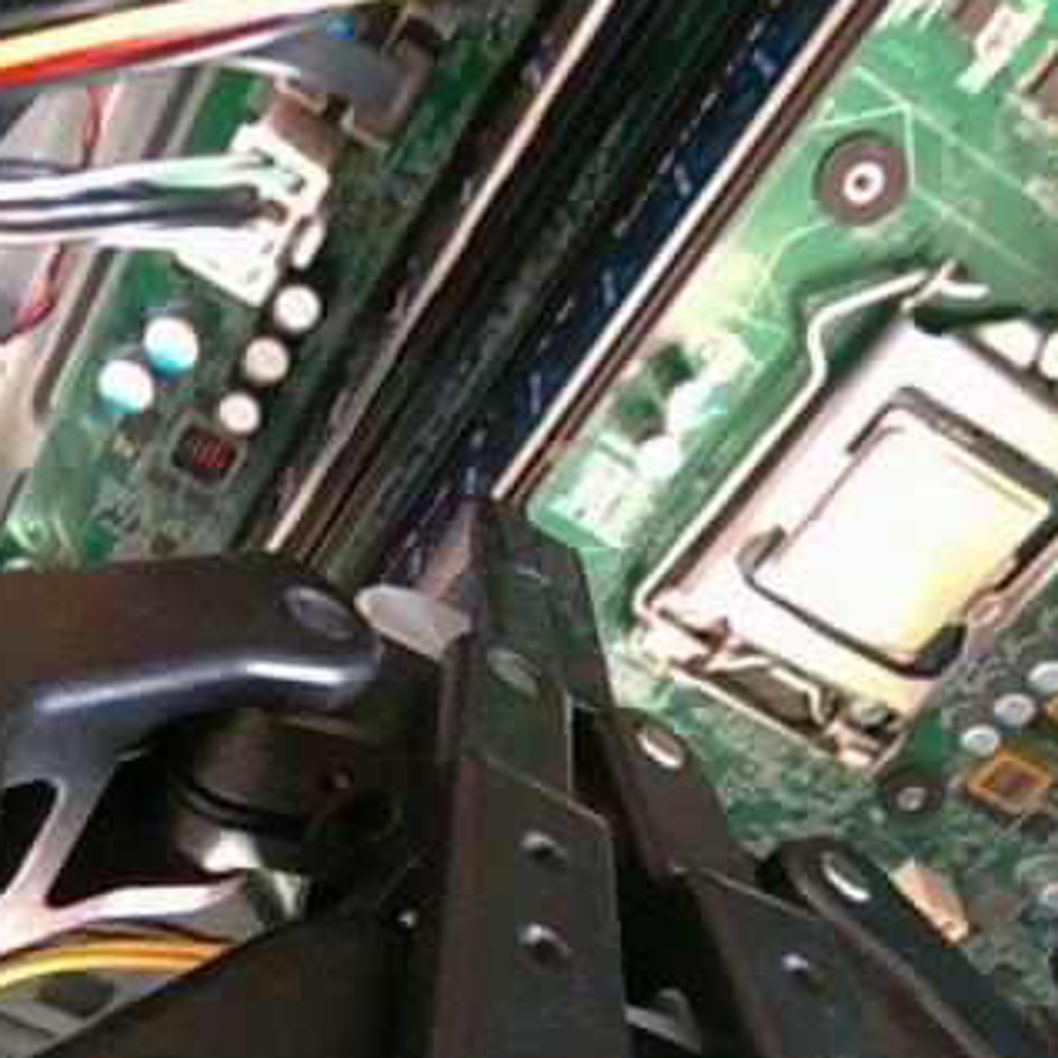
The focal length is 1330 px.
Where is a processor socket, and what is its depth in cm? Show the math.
Location: (899, 512)
Endpoints: (724, 695), (1033, 381)
Apparent span = √((1033 − 724)² + (695 − 381)²) = 441 px
Physical span ≈ 6.6 cm
Depth = focal length × physical span ÷ apparent span = 1330 × 6.6 ÷ 441 = 19.9 cm
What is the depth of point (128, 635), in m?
0.10
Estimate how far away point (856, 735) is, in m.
0.22
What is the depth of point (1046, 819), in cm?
23.1
